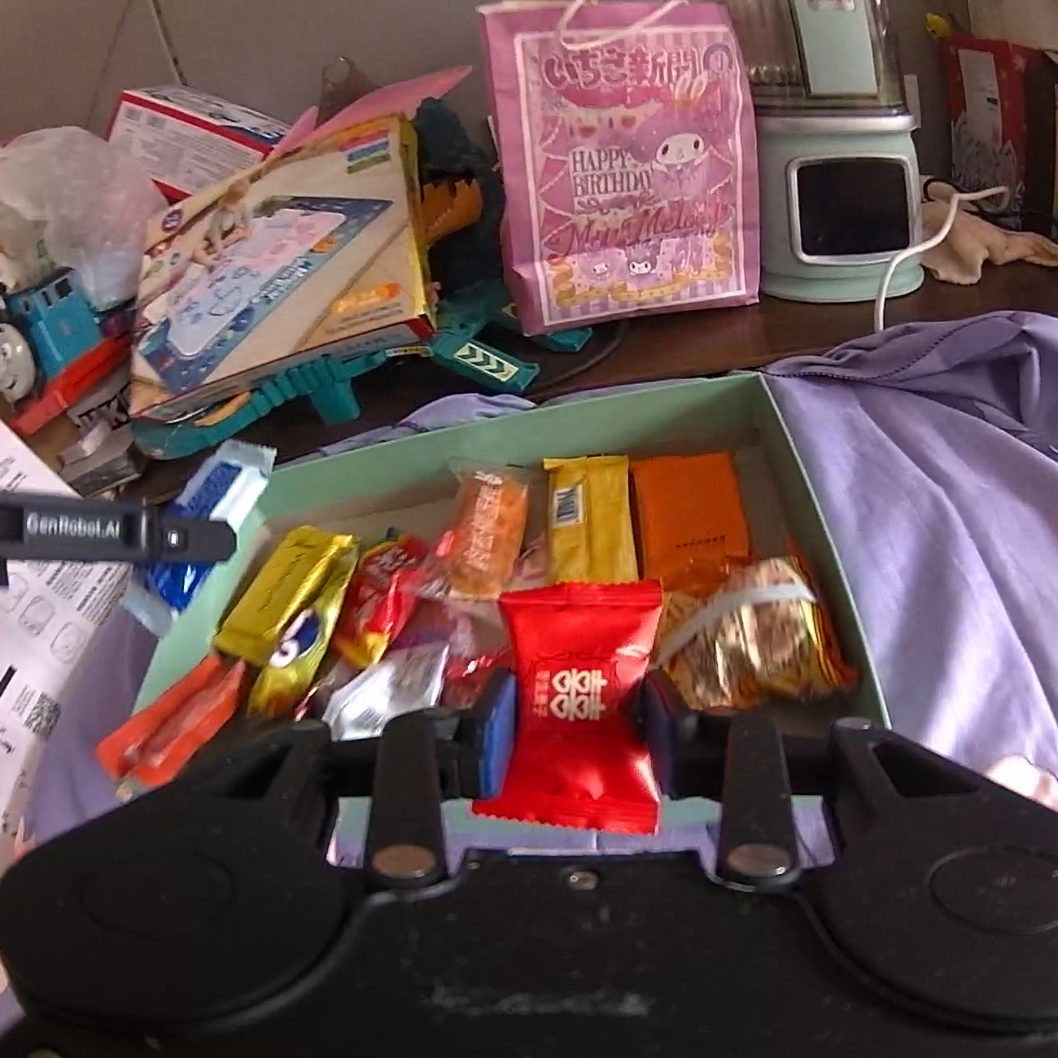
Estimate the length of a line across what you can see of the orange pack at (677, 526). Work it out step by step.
Actual size ~ 5.8 cm
Edges: (639, 531), (746, 519)
Apparent size = sqrt((746 - 639)**2 + (531 - 519)**2) = 108 px
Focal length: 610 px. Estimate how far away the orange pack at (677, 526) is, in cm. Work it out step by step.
Distance = focal length * actual size / apparent size = 610 * 5.8 / 108 = 32.8 cm
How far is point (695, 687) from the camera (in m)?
0.244
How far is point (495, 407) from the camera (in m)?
0.458
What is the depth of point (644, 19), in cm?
27.6
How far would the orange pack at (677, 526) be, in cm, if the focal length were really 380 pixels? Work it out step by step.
Distance = focal length * actual size / apparent size = 380 * 5.8 / 108 = 20.4 cm
